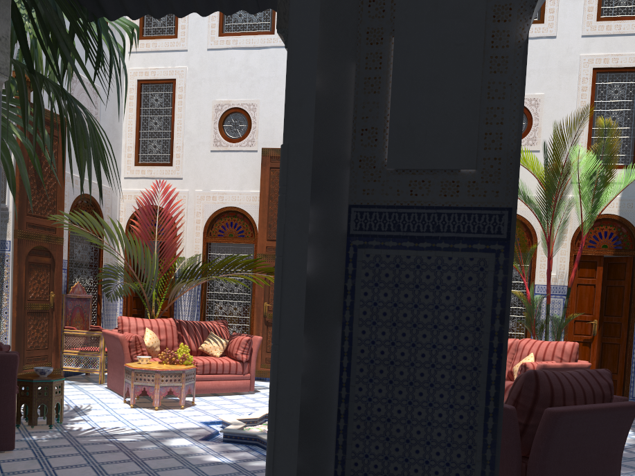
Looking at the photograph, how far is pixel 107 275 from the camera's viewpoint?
6.57 meters

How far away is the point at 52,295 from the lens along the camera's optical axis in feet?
18.8

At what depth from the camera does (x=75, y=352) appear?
5.88 m

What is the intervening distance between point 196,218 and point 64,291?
163 centimetres

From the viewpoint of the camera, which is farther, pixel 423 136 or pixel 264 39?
pixel 264 39

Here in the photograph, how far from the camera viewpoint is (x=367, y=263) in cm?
183

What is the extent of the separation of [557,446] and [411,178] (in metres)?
1.23

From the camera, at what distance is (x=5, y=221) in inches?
214

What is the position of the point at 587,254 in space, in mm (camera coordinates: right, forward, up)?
(2681, 6043, -170)

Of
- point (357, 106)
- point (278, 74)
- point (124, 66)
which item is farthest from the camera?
point (278, 74)

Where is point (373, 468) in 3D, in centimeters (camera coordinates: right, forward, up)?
(17, 175, -69)

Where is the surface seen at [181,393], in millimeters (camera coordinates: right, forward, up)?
(-1074, 4675, -1219)

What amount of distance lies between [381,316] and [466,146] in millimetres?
545

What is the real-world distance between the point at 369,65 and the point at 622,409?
1.69 metres

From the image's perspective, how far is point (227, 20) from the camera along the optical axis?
382 inches

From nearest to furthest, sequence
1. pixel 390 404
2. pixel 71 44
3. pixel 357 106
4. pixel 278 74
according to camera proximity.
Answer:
pixel 390 404 → pixel 357 106 → pixel 71 44 → pixel 278 74

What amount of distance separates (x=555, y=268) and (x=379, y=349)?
15.8 ft

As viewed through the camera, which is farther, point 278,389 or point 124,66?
point 124,66

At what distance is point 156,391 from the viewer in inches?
180

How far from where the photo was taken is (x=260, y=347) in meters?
6.53

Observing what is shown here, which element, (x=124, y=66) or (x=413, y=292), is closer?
(x=413, y=292)

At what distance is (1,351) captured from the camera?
3220mm

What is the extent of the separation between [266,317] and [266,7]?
422 centimetres
